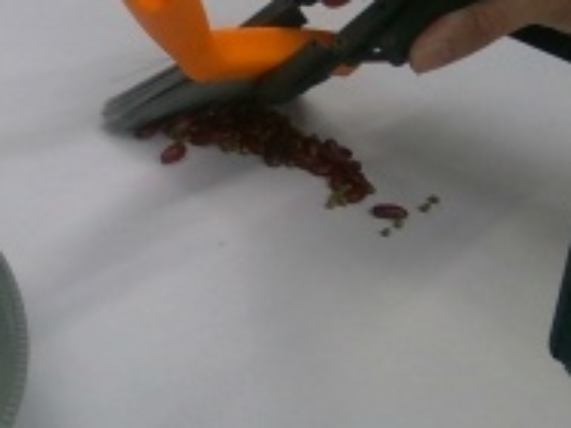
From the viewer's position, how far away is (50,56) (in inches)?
14.58

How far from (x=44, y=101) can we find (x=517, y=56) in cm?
41.8

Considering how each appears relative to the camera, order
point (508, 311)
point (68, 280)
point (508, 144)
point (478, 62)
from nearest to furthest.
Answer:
point (68, 280) < point (508, 311) < point (508, 144) < point (478, 62)

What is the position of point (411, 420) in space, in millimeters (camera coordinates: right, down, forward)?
(43, 73, 243)

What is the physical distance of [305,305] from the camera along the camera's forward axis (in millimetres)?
272

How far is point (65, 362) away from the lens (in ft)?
0.696

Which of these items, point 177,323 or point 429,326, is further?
point 429,326

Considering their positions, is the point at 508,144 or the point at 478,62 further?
the point at 478,62

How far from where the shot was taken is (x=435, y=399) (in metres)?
0.255

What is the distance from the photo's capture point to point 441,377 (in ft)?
0.867

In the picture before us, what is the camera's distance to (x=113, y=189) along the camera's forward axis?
0.959 ft

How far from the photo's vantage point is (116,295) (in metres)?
0.243

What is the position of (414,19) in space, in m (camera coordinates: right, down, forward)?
(0.054, -0.084, 0.299)

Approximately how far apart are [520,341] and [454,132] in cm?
17.9

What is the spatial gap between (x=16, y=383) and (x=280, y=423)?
0.309 feet

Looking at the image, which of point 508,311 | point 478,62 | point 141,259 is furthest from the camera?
point 478,62

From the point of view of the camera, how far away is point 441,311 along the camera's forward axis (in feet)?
0.971

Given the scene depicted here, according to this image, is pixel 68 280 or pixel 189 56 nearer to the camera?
pixel 68 280

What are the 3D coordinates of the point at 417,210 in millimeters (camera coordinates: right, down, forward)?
(65, -2, 355)

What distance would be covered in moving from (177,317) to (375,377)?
0.249 feet

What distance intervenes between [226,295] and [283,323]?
2.5 cm

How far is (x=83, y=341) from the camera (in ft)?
0.727

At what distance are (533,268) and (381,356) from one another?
11.7 cm
